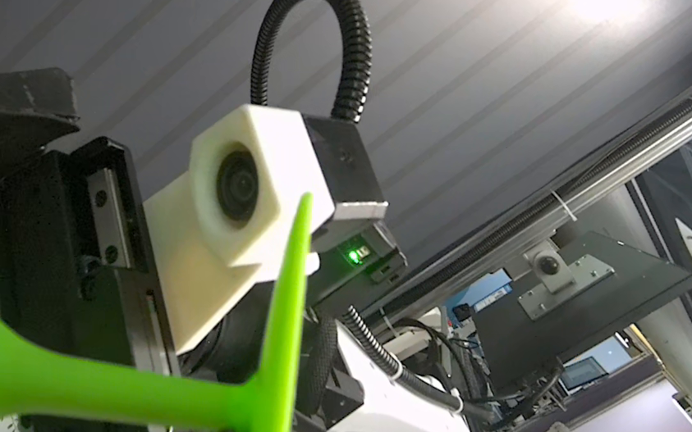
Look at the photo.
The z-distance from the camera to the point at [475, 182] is 747 millimeters.
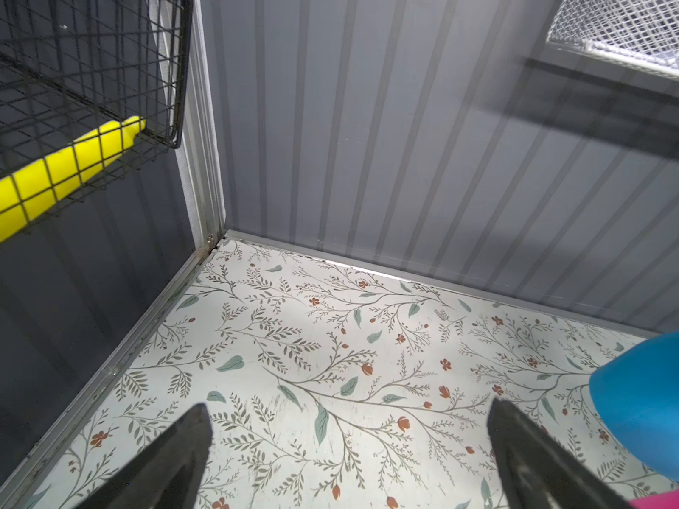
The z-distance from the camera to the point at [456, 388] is 377 millimeters.
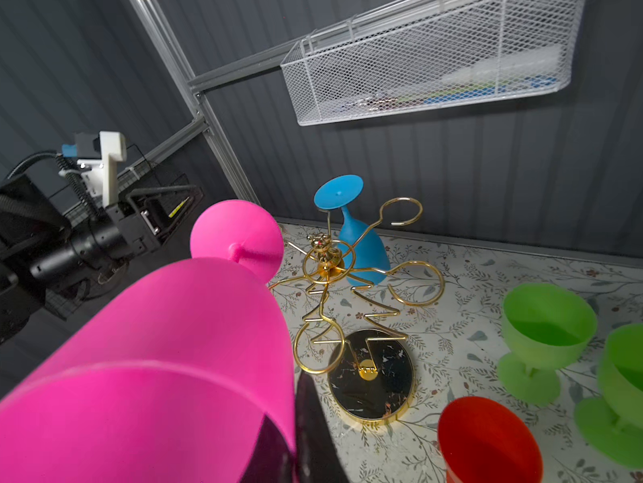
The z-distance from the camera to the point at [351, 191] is 394 millimeters.
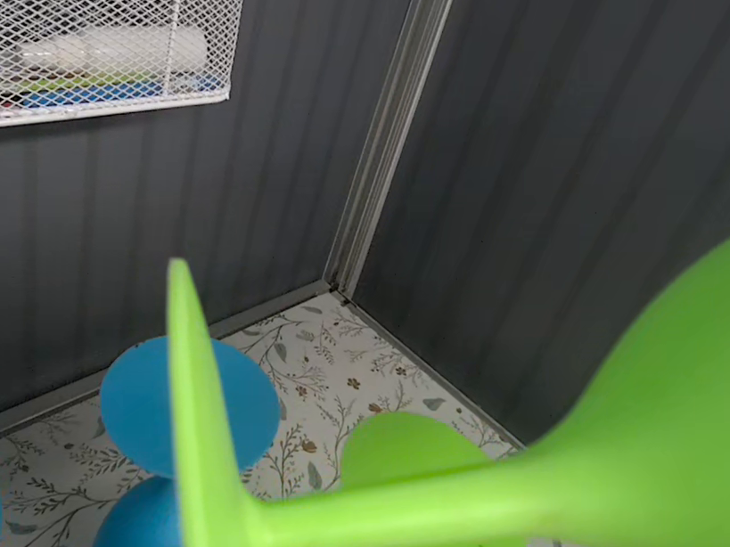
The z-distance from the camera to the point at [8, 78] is 308 millimeters.
